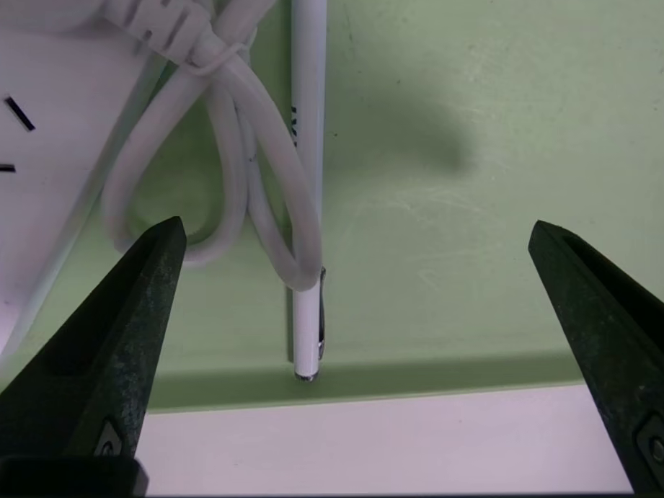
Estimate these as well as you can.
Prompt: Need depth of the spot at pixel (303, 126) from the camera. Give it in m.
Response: I'd say 0.128 m.

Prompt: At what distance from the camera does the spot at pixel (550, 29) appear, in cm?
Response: The depth is 13.2 cm.

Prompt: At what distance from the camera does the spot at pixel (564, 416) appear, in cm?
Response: Close to 21.8 cm.

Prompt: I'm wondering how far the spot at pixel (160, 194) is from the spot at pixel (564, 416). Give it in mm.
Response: I'd say 202 mm.

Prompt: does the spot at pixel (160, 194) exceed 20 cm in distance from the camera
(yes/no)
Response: No.

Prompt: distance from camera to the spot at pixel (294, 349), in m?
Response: About 0.167 m from the camera.

